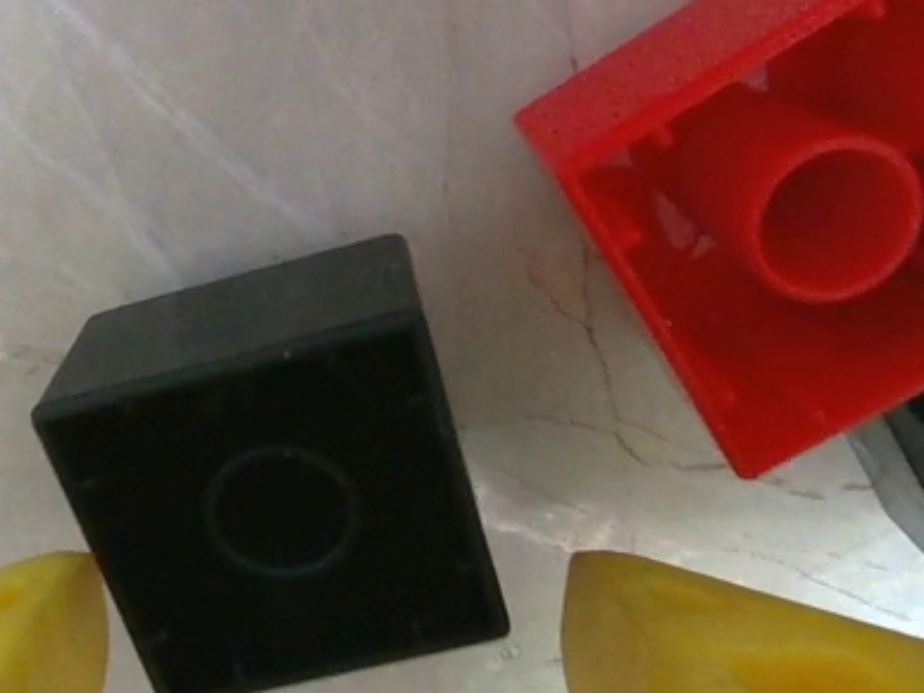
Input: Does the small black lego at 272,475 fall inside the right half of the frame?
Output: no
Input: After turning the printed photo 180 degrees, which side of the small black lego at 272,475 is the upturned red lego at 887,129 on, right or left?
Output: left
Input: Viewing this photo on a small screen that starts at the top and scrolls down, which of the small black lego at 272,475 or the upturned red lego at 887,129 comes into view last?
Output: the small black lego
